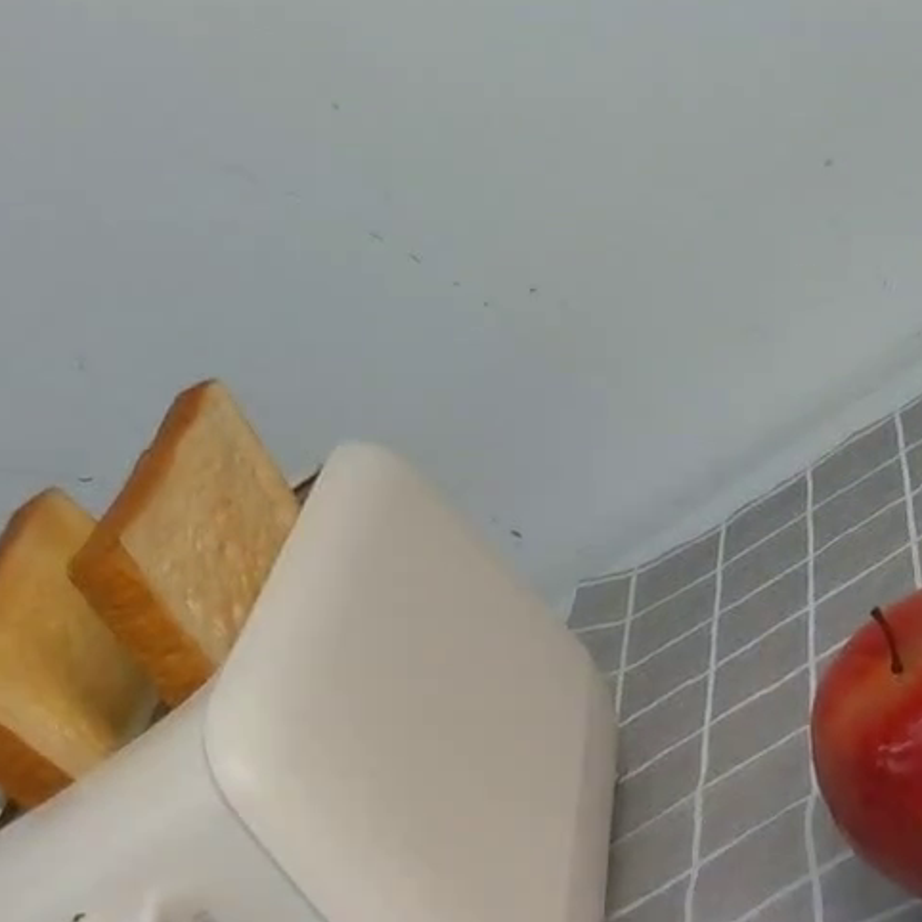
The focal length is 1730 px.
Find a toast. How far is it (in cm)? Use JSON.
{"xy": [178, 553], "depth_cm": 51.9}
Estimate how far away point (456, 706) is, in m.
0.567
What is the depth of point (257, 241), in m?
0.806
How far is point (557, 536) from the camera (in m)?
0.866
